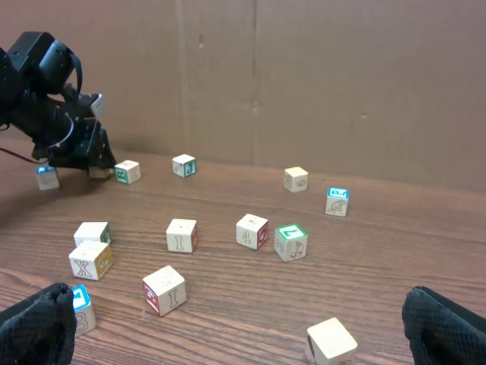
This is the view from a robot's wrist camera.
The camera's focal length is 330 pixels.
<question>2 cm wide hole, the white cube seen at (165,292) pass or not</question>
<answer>no</answer>
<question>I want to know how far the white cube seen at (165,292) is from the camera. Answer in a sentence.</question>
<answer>From where the picture was taken, the white cube seen at (165,292) is about 30.7 cm away.</answer>
